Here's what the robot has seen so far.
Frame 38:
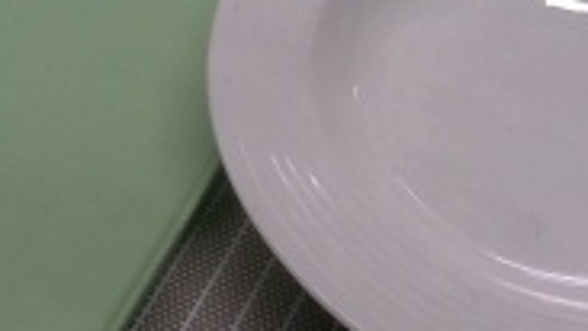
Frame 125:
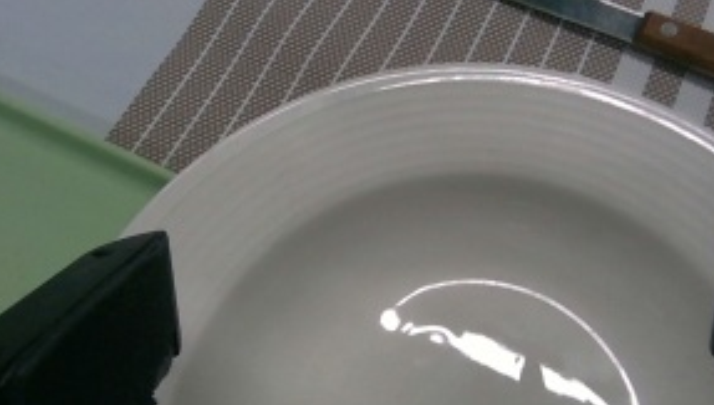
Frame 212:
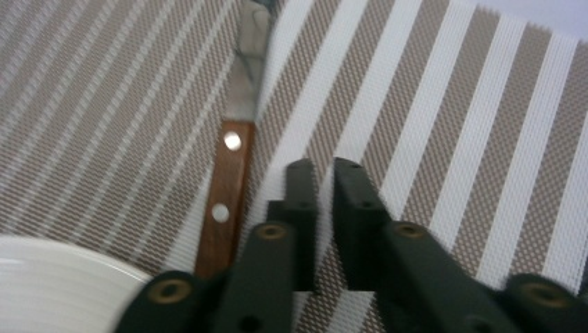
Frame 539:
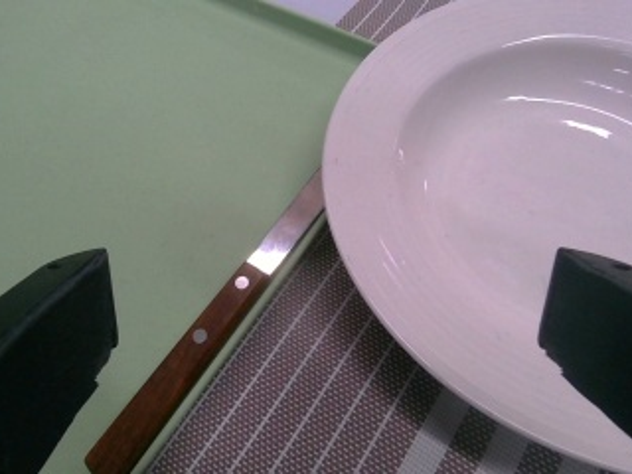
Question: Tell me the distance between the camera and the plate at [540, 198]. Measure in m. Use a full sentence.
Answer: The distance from the camera to the plate at [540, 198] is 0.199 m.

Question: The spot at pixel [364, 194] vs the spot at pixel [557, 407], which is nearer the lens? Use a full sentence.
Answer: Between the spot at pixel [364, 194] and the spot at pixel [557, 407], the lens is nearest to the spot at pixel [557, 407].

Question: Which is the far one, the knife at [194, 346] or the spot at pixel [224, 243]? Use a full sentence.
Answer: Of the knife at [194, 346] and the spot at pixel [224, 243], the one sitting further away is the spot at pixel [224, 243].

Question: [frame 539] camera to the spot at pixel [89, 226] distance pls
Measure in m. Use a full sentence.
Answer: The spot at pixel [89, 226] lies at roughly 0.204 m from the camera.

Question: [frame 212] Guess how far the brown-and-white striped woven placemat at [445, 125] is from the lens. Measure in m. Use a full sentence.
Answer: The camera sees the brown-and-white striped woven placemat at [445, 125] at a depth of 0.124 m.

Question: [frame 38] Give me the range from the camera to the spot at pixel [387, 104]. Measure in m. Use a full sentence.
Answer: The spot at pixel [387, 104] appears at a camera distance of 0.230 m.

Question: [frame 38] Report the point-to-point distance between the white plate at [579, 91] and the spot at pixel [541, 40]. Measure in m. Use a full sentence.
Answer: The 3D distance between the white plate at [579, 91] and the spot at pixel [541, 40] comes to 0.022 m.

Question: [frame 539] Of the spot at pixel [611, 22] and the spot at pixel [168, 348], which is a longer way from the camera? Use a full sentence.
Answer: In terms of distance to the camera, between the spot at pixel [611, 22] and the spot at pixel [168, 348] the larger belongs to the spot at pixel [611, 22].

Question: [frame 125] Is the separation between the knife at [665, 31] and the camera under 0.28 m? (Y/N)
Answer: Y

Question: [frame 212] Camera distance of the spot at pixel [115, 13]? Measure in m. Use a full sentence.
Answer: The range from the camera to the spot at pixel [115, 13] is 0.137 m.

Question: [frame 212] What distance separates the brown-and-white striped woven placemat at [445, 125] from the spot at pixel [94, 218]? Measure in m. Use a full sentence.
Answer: The segment joining the brown-and-white striped woven placemat at [445, 125] and the spot at pixel [94, 218] has a length of 0.148 m.

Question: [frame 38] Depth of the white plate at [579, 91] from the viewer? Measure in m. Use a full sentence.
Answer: The camera depth at the white plate at [579, 91] is 0.235 m.

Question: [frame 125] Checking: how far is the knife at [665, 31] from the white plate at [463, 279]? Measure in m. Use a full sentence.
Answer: The distance separating the knife at [665, 31] and the white plate at [463, 279] is roughly 0.114 m.

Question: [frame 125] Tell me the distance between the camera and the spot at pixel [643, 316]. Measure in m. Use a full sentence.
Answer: The z-distance from the camera to the spot at pixel [643, 316] is 0.145 m.

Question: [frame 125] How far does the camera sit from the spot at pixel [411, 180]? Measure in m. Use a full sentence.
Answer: The camera's distance to the spot at pixel [411, 180] comes out to 0.151 m.

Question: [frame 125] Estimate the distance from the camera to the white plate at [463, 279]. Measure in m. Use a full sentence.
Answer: Looking through the camera, the white plate at [463, 279] is about 0.156 m away.

